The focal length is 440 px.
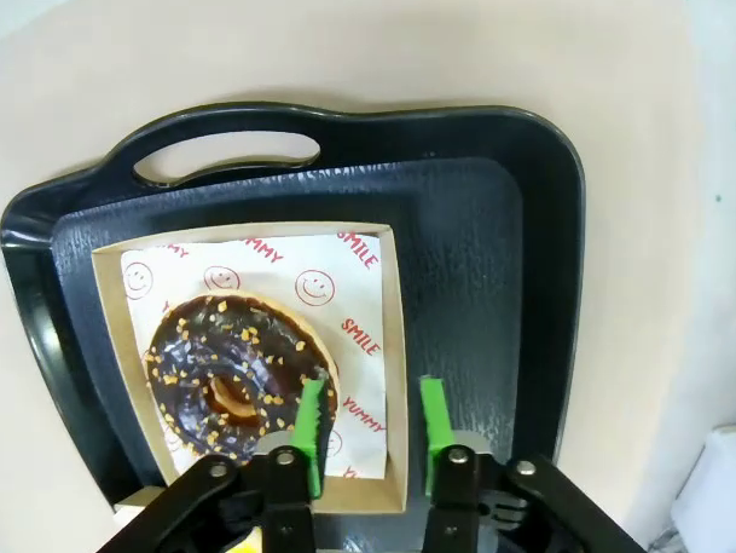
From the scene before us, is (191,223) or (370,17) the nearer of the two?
(370,17)

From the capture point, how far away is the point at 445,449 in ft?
0.34

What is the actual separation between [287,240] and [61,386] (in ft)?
0.57

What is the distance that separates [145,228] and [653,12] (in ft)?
0.87

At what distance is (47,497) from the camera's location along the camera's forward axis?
303 millimetres

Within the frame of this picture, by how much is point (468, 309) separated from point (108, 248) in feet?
0.59

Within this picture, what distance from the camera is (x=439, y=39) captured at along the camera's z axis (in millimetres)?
163

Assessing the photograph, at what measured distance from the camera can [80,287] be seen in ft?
0.69

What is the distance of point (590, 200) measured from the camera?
0.18 m

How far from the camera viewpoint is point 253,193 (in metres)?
0.19

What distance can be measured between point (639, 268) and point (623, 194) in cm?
3.9

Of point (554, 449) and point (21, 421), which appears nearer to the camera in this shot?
point (554, 449)

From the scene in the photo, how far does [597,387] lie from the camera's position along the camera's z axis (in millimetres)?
213

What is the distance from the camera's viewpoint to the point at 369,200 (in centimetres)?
18.4

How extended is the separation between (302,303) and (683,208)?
19.2 centimetres

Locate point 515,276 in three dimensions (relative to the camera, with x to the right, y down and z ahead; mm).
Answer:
(67, 0, 191)

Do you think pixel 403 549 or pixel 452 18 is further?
pixel 403 549

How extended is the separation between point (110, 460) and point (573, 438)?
297mm

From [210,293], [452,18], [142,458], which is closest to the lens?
[452,18]

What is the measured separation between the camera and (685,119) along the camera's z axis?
6.34 inches

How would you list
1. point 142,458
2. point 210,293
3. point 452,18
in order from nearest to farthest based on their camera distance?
point 452,18 → point 210,293 → point 142,458

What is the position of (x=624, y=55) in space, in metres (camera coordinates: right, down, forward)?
(0.115, -0.100, 0.155)

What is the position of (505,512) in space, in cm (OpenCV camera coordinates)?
(3.3, 5.5, 8.9)
